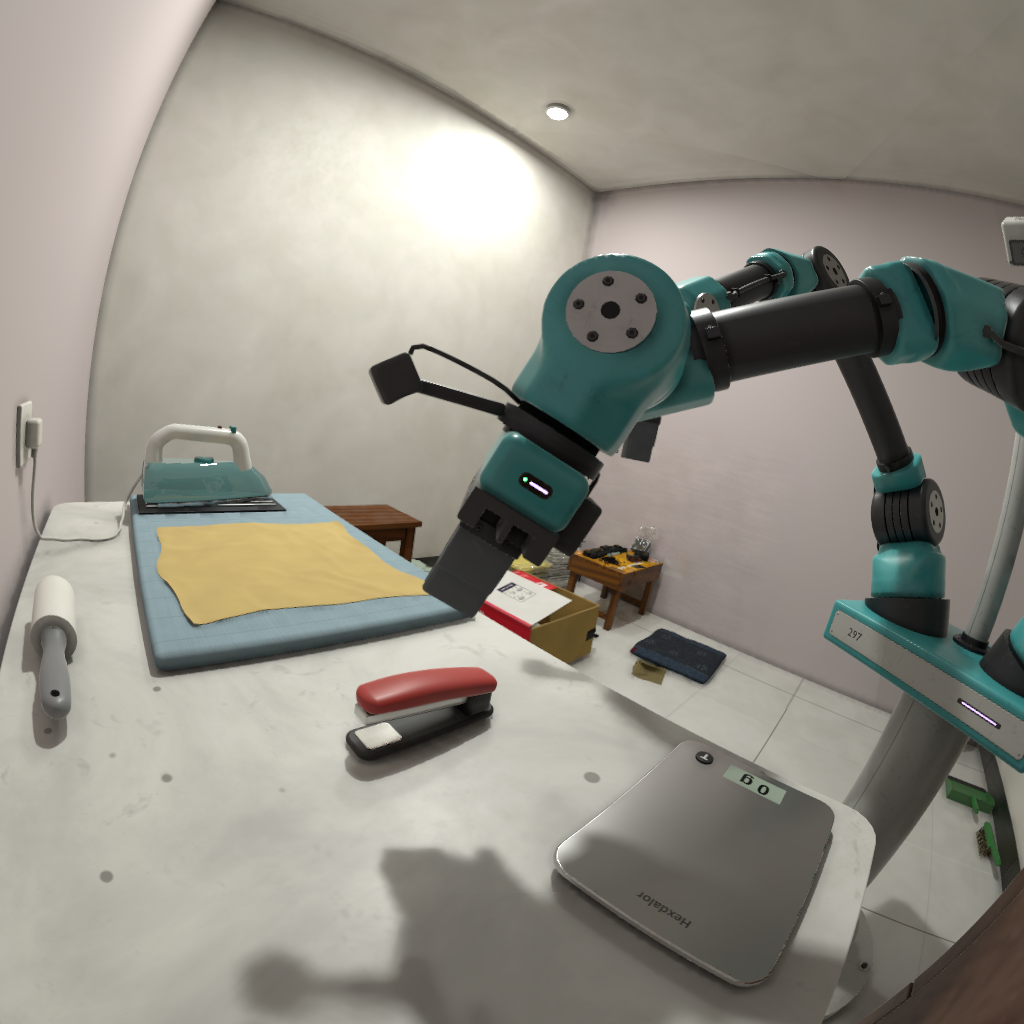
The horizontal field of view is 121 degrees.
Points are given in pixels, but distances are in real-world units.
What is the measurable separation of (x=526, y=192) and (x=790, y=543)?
258.5 cm

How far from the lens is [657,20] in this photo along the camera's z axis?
1.17m

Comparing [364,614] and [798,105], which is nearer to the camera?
[364,614]

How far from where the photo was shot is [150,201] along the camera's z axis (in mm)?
1266

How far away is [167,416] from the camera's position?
1626 millimetres

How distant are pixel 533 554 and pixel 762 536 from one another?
8.236ft

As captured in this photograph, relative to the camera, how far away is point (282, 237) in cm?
173.3

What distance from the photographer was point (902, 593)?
25.35 inches

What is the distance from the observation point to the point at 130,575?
0.52 m

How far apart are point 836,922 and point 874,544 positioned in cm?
235.3

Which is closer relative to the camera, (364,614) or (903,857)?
(364,614)

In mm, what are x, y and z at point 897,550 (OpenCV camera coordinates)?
(706, 70, 690)

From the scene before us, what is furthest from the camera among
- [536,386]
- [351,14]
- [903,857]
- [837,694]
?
[837,694]

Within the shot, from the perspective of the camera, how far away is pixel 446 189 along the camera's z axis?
2209mm

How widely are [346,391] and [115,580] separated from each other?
1.86m

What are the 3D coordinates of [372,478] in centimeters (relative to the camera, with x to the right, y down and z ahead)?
(-72.7, -17.4, 245.1)

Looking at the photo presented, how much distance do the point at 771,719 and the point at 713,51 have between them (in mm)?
2910

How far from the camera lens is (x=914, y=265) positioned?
0.798 ft

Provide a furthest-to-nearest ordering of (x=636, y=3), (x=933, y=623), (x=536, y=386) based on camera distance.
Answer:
(x=636, y=3) > (x=933, y=623) > (x=536, y=386)

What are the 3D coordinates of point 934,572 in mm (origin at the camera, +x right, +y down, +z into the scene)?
(739, 106, 617)

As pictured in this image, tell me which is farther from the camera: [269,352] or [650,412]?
[269,352]

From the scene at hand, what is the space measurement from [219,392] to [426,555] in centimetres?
152.3

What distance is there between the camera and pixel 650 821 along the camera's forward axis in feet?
0.98
